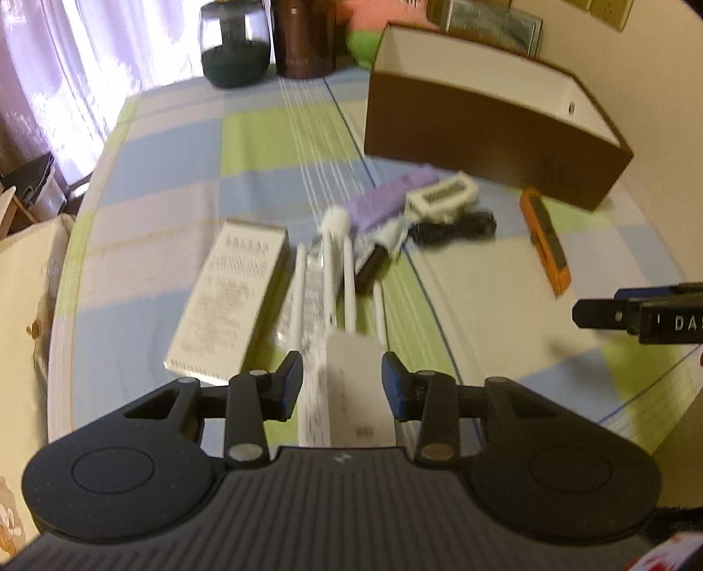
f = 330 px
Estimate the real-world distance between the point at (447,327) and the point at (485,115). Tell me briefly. Approximately 22.5 centimeters.
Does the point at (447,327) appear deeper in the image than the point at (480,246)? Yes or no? no
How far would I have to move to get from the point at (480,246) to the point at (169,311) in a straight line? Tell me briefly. The distance is about 31.3 centimeters.
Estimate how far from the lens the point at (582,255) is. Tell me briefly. 32.2 centimeters, roughly.
